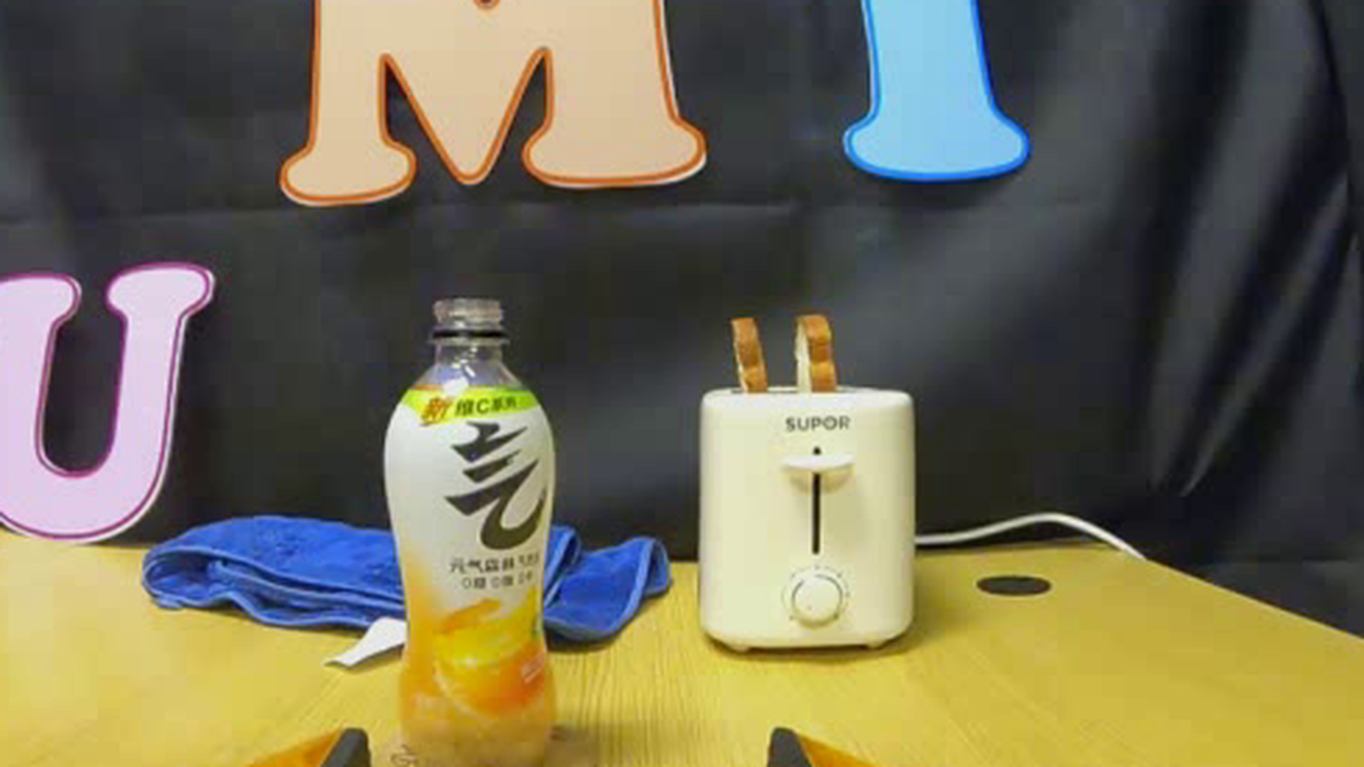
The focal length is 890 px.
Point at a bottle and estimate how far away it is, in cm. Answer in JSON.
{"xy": [470, 433], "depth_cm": 30.7}
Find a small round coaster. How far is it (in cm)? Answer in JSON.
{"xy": [570, 762], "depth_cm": 35.6}
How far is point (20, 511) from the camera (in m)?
0.784
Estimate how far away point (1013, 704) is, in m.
0.390
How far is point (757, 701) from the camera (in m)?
0.434
